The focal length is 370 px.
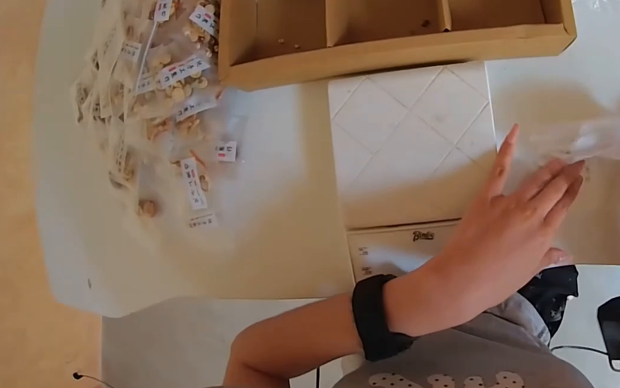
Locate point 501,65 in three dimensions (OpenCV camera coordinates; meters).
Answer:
(0.160, -0.111, 0.267)

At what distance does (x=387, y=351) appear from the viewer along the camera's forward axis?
0.753 feet

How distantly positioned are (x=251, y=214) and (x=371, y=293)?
0.160m

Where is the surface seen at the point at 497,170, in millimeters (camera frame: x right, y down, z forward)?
(134, -15, 239)

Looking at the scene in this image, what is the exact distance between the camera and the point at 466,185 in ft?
0.853

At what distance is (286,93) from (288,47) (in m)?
0.044

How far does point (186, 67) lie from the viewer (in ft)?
1.034

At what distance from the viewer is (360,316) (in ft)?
0.783

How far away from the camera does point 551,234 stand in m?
0.215

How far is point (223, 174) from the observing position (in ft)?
1.179

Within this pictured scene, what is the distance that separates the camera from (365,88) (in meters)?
0.284

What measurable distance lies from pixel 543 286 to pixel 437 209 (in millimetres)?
274

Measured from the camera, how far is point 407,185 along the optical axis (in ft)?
0.910

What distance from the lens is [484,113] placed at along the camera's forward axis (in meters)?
0.249

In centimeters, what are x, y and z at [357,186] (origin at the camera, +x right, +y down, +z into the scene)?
(3.8, -0.6, 29.2)
